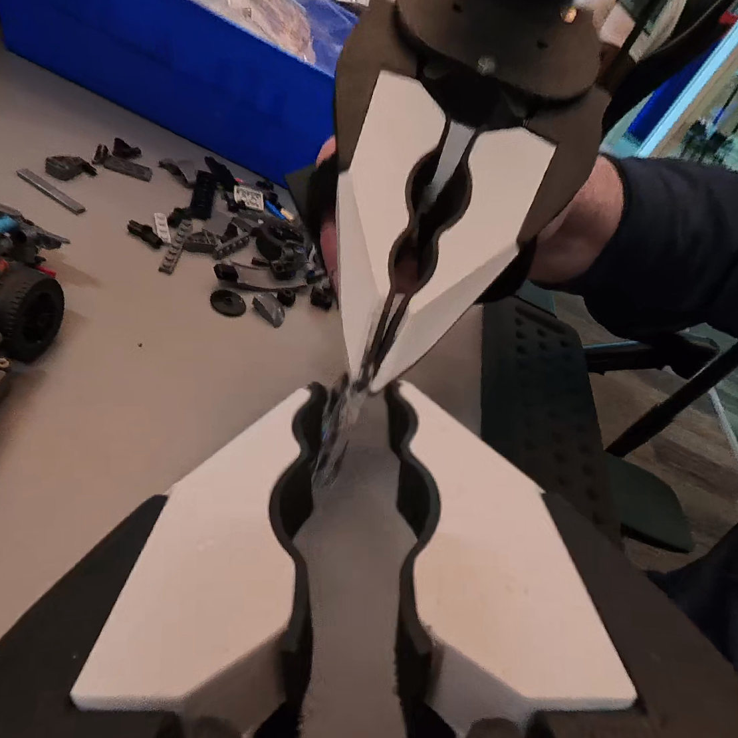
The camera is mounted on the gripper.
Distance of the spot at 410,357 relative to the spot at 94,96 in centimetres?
47

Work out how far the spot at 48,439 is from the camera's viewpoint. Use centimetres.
25

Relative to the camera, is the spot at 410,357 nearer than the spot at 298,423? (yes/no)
no

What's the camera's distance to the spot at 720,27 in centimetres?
180

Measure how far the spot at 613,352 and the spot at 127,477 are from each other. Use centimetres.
49

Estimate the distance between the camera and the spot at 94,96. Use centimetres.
49

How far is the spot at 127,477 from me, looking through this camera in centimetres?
25

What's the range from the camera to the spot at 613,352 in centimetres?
56

